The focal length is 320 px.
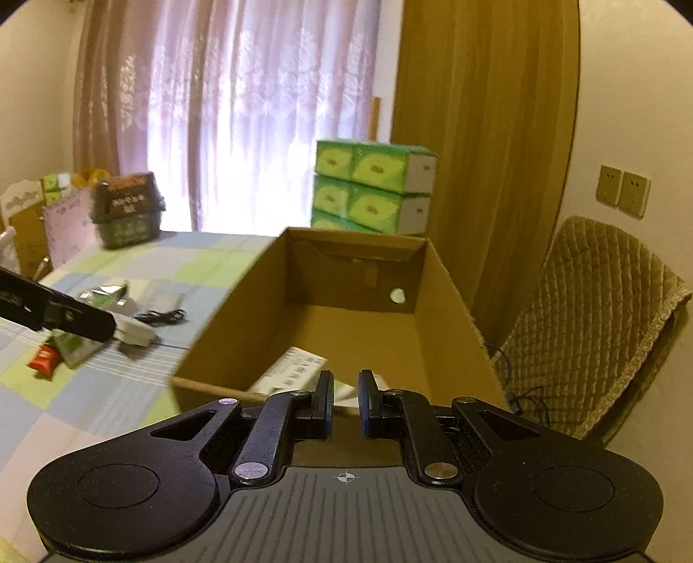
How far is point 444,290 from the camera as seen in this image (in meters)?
0.35

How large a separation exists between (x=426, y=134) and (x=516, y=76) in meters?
0.30

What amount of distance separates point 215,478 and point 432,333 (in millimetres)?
364

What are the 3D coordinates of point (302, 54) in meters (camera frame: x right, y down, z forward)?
(-0.203, -1.176, 1.217)

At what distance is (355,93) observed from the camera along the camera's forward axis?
1.30 m

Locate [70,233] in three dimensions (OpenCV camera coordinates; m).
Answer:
(-1.235, -0.300, 1.045)

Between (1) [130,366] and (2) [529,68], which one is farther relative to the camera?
(2) [529,68]

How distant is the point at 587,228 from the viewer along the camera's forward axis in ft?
1.88

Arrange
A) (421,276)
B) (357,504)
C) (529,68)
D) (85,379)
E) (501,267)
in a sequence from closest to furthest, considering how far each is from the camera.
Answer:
1. (357,504)
2. (85,379)
3. (421,276)
4. (529,68)
5. (501,267)

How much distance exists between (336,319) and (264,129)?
1.34 metres

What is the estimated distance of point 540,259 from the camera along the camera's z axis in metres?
0.81

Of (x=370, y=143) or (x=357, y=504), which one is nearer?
(x=357, y=504)

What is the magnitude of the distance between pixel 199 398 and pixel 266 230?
1.61 meters

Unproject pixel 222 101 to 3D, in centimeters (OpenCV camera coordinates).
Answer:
(-61.2, -98.8, 131.2)

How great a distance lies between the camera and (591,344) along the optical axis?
513 mm

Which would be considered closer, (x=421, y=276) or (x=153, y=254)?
(x=421, y=276)

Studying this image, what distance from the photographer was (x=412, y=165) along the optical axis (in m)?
0.53

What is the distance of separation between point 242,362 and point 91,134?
82.14 inches

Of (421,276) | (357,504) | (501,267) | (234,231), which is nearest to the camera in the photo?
(357,504)

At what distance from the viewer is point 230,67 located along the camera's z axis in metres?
1.23

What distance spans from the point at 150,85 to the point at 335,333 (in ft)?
5.71

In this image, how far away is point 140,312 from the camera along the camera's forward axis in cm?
45.8

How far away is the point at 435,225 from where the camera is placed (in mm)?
779
